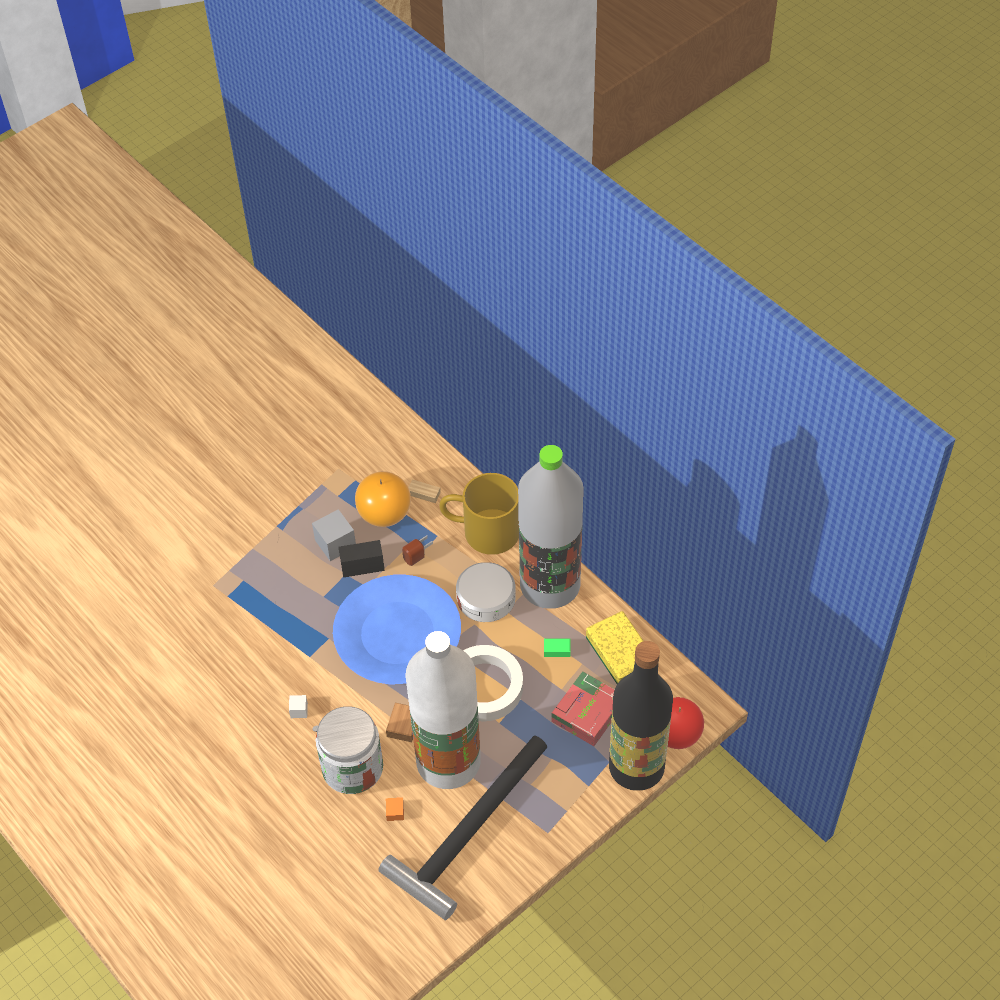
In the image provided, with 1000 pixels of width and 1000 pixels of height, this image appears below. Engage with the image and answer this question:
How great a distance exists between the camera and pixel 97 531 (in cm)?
266.7

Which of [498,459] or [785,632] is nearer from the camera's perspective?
[785,632]

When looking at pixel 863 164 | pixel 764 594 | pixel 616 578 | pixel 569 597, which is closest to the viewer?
pixel 569 597

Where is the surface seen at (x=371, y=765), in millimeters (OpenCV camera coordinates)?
(-170, 351, 2364)

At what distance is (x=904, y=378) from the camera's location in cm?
390.7

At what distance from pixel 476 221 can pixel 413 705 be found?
1004 millimetres

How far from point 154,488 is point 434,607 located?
19.07 inches

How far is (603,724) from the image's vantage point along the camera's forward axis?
2431 millimetres

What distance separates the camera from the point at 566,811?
7.832 feet

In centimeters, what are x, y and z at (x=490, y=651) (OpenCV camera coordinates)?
(-1.3, 21.2, 250.5)

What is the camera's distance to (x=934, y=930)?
317.5cm

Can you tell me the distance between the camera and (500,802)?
7.812 ft

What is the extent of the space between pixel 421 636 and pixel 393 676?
80 mm

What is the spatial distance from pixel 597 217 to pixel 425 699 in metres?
0.826

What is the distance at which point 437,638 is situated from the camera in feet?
7.167

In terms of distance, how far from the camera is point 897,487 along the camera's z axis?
2441 millimetres

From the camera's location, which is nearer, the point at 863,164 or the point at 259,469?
the point at 259,469
